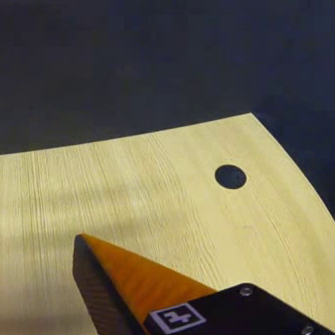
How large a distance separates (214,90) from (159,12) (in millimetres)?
196

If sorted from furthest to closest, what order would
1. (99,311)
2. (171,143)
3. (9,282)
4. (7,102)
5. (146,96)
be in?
(171,143), (146,96), (7,102), (9,282), (99,311)

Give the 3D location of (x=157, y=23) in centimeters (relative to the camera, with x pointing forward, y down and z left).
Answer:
(36.1, -19.1, -0.3)

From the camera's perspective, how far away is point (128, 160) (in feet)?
1.664

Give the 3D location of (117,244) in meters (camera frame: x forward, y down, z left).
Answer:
(0.399, 0.108, 0.055)

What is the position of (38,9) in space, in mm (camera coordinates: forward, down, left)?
(284, -193, 124)

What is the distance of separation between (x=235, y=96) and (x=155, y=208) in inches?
10.07

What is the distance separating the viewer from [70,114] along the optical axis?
0.446 meters

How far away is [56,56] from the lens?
347mm

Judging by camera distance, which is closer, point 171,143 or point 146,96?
point 146,96

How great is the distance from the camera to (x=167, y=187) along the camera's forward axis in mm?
477

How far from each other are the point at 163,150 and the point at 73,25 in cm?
27.5

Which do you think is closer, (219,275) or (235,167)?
(219,275)

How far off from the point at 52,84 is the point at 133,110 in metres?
0.143

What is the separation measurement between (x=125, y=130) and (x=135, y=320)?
452mm

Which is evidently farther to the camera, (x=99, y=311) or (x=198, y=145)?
(x=198, y=145)

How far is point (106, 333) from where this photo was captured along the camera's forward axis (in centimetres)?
10.9

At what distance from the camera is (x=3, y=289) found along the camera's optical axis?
31.8 cm

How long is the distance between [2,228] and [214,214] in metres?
0.291

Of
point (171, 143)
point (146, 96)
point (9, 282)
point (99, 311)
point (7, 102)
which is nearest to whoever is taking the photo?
point (99, 311)

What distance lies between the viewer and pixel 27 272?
0.344 m

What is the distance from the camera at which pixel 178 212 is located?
449mm

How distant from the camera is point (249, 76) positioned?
51.6 centimetres
